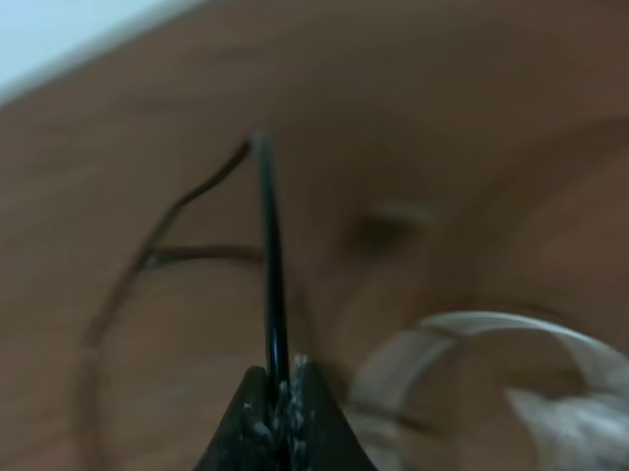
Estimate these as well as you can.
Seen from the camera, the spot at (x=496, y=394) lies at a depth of 0.286 metres.
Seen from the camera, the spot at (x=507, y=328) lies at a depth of 0.298 metres.
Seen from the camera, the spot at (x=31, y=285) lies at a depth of 0.352 metres.
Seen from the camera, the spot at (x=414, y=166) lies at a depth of 0.343 metres.
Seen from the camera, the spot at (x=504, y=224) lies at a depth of 0.321 metres.
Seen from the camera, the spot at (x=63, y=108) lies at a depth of 0.408 metres.
